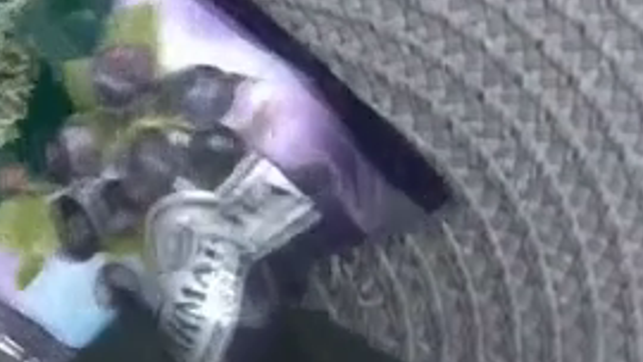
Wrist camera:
### Can you tell how far the surface at [615, 353] is from the camera?
Roughly 12.0 centimeters.

### what depth is the surface at [91, 39] at
10.1 centimeters from the camera.

### How long would a straight line from the surface at [427, 339] to the surface at [96, 144] be?
approx 5.5 centimeters

